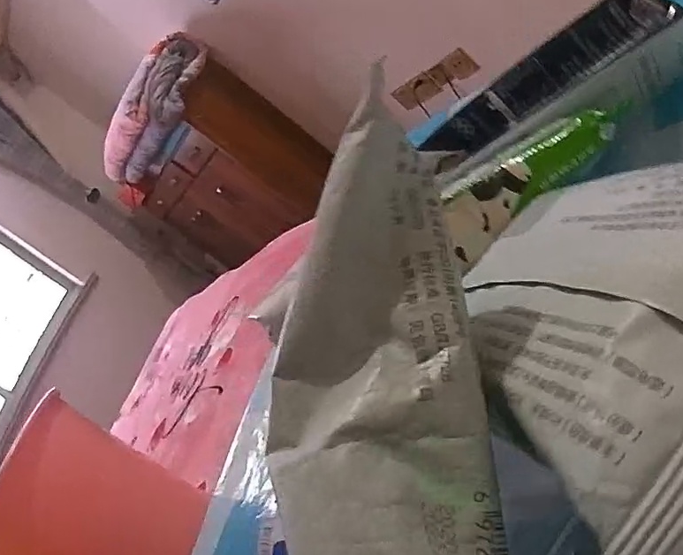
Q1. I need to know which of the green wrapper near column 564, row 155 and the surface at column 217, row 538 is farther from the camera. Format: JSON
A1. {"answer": "surface at column 217, row 538"}

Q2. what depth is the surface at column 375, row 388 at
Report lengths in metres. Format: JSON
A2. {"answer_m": 0.094}

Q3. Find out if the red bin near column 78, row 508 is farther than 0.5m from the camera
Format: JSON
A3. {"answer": false}

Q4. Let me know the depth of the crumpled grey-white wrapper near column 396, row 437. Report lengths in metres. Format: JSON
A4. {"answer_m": 0.088}

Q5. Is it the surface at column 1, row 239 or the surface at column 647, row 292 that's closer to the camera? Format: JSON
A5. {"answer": "surface at column 647, row 292"}

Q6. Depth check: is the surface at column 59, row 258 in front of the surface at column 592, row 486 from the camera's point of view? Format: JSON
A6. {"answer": false}

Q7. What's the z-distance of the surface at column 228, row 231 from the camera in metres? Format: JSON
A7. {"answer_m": 2.532}

